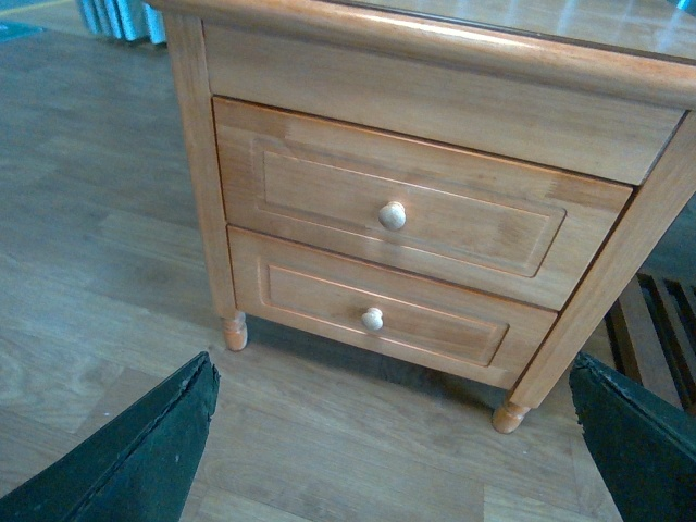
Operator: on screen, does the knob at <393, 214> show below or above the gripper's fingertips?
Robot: Above.
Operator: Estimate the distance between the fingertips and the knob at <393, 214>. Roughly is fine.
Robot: 0.30 metres.
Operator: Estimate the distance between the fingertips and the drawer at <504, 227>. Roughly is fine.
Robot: 0.33 metres.
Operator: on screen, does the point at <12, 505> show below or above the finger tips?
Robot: Below.
